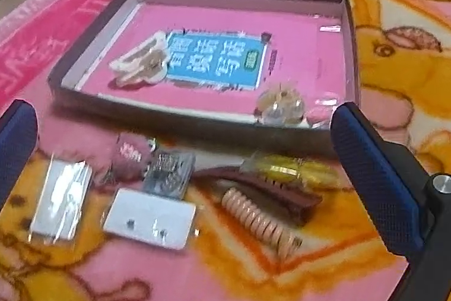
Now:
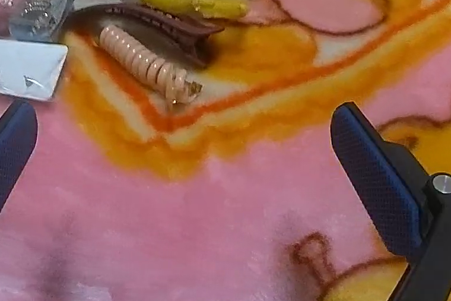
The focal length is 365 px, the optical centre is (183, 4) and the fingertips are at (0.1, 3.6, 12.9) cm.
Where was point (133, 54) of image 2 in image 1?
[253, 218]
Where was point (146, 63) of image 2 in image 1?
[263, 225]
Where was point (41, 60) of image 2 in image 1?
[173, 216]
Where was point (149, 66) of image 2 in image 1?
[266, 227]
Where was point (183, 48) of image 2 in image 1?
[291, 213]
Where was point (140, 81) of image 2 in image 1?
[256, 236]
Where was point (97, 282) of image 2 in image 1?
out of view
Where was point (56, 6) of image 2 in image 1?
[182, 167]
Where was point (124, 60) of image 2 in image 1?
[245, 221]
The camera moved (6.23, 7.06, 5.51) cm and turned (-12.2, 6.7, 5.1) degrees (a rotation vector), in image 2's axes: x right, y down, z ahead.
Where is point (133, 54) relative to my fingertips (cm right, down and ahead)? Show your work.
Same point in image 1: (253, 218)
Lens distortion: too large to triangulate
Depth by eye ≈ 20.9 cm
Right of the camera = (x - centre x) · depth / focal length = (133 - 183) · 20.9 / 365 = -2.9 cm
Down from the camera = (y - centre y) · depth / focal length = (54 - 4) · 20.9 / 365 = 2.9 cm
Offset = (right, down, depth) - fingertips = (-2.9, 2.9, 20.9) - (0.1, 3.6, 12.9) = (-3.0, -0.7, 8.0) cm
Would the fingertips close on that exact spot? no
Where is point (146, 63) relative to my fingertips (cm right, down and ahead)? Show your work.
Same point in image 1: (263, 225)
Lens distortion: too large to triangulate
Depth by eye ≈ 20.5 cm
Right of the camera = (x - centre x) · depth / focal length = (146 - 183) · 20.5 / 365 = -2.1 cm
Down from the camera = (y - centre y) · depth / focal length = (63 - 4) · 20.5 / 365 = 3.3 cm
Offset = (right, down, depth) - fingertips = (-2.1, 3.3, 20.5) - (0.1, 3.6, 12.9) = (-2.2, -0.3, 7.6) cm
Would the fingertips close on that exact spot? no
